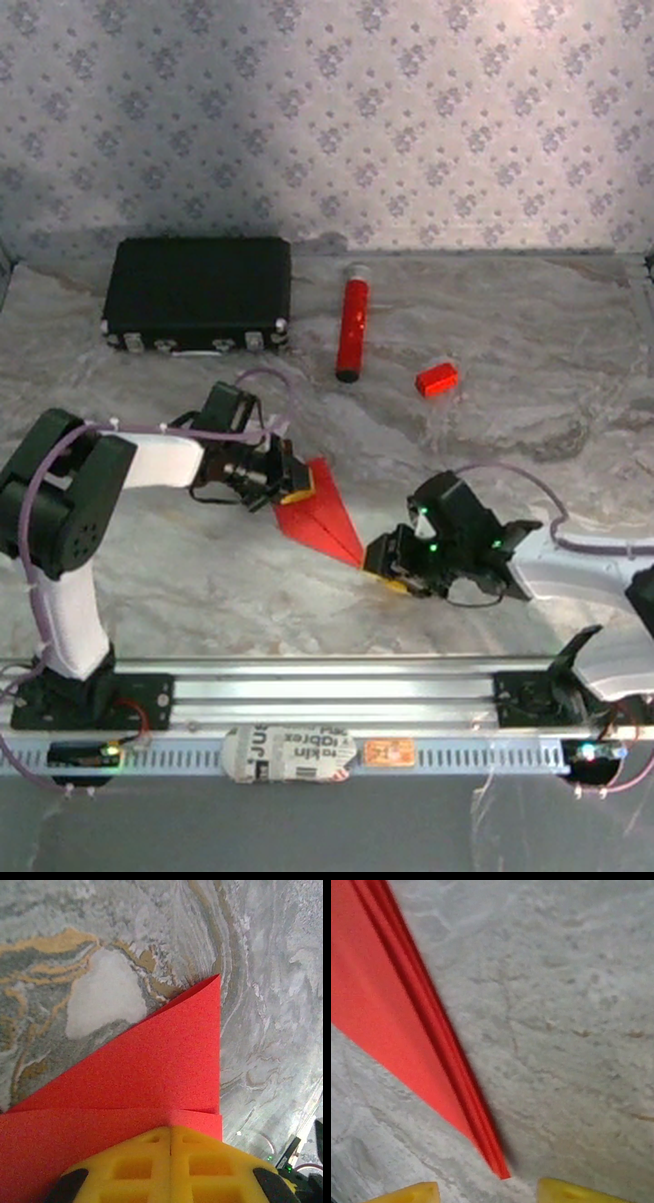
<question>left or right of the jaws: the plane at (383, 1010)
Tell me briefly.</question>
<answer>Going by the photo, left.</answer>
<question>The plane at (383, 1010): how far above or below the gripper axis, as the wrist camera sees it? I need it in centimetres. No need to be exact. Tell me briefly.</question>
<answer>Offset is 4 centimetres up.</answer>
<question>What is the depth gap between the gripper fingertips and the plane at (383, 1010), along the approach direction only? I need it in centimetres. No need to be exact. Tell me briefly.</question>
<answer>5 centimetres along the approach axis.</answer>
